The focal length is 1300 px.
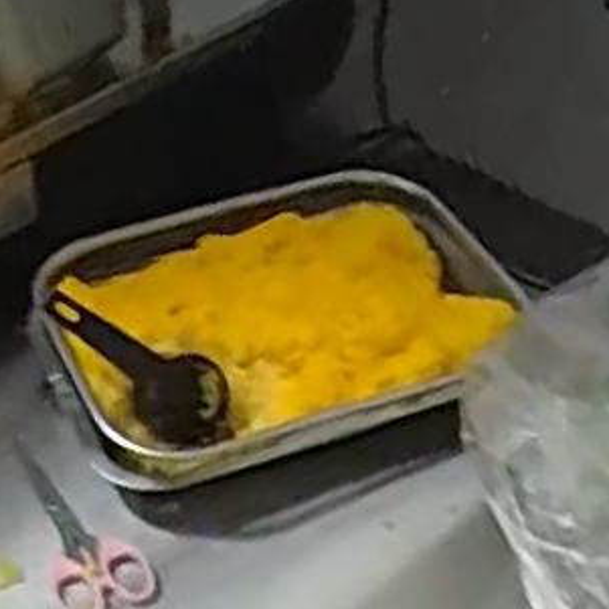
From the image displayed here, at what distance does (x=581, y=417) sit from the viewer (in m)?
0.67

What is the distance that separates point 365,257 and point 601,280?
0.15m

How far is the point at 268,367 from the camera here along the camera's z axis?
2.657 feet

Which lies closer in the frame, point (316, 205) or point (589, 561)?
point (589, 561)

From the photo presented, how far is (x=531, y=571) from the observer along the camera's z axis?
679 millimetres

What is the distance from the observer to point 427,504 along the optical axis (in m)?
0.79

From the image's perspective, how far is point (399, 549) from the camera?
2.514 ft

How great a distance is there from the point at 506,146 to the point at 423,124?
0.289 ft

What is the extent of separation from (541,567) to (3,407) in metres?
0.36

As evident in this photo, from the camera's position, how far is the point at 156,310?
84.1cm

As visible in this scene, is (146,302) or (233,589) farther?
(146,302)

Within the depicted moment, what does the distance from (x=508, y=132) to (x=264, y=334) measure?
602 millimetres

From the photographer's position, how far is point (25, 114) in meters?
0.87

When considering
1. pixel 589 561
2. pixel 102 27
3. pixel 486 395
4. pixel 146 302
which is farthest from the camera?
pixel 102 27

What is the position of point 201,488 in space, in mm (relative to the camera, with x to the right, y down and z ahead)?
(-61, 108, 759)

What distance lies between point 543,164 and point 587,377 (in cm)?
66.9

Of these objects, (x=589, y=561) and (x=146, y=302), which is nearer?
(x=589, y=561)

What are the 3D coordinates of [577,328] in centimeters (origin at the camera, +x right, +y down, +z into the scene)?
(15.5, 1.5, 77.0)

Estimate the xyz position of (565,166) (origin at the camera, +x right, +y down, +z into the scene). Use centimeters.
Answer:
(26.1, -13.8, 136.5)

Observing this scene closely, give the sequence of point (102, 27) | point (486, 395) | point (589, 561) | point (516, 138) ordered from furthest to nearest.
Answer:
point (516, 138), point (102, 27), point (486, 395), point (589, 561)

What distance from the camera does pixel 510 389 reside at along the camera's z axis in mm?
716

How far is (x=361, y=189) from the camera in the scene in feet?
3.07

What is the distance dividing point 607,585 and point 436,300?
0.28 m
